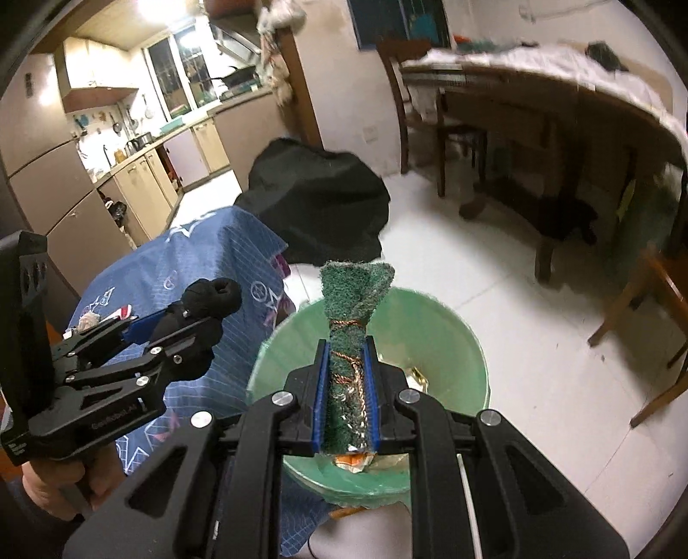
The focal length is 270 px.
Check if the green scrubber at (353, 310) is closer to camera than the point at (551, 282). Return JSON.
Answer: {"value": true}
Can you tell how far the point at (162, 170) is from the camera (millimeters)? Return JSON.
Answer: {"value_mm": 2052}
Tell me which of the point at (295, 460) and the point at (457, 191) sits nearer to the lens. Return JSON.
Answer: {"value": "point at (295, 460)"}
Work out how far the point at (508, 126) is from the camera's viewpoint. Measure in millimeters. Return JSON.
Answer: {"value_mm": 531}
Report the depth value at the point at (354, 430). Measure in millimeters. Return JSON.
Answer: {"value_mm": 90}
